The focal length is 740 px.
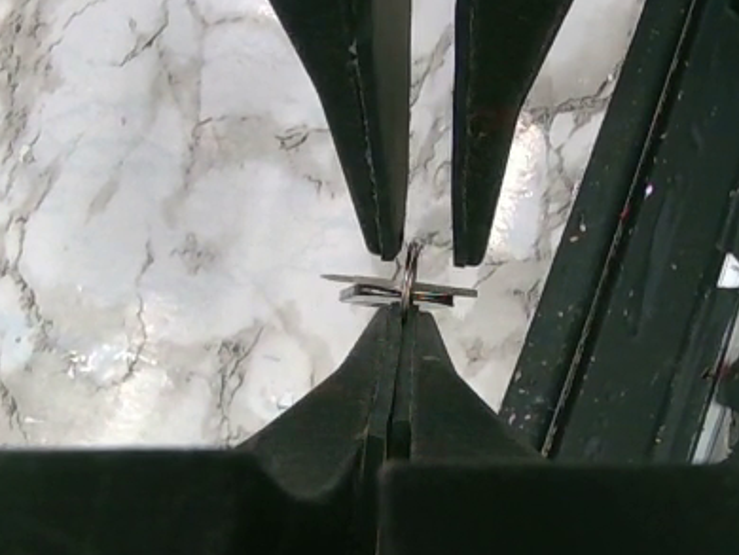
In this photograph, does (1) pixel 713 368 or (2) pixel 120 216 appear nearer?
(2) pixel 120 216

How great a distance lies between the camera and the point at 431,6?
1.031 feet

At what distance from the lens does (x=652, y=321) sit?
12.81 inches

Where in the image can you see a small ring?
(400, 286)

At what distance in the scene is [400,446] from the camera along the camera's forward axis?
0.274ft

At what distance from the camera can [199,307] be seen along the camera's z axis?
0.997 ft

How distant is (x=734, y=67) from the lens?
330mm

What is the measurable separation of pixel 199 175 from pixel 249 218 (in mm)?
26

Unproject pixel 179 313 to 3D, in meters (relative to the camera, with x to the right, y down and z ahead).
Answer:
(-0.075, 0.014, 0.303)

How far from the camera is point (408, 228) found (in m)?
0.313

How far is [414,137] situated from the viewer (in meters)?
0.313

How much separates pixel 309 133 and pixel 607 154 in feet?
0.439

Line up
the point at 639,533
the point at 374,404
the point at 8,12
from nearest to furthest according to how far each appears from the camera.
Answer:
the point at 639,533, the point at 374,404, the point at 8,12

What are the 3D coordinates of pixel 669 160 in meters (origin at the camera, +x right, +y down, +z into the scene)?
(0.138, -0.054, 0.327)

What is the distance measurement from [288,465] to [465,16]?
58 mm

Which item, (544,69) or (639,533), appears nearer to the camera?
(639,533)

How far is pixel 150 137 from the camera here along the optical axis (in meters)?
0.302

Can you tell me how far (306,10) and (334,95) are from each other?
0.048 feet
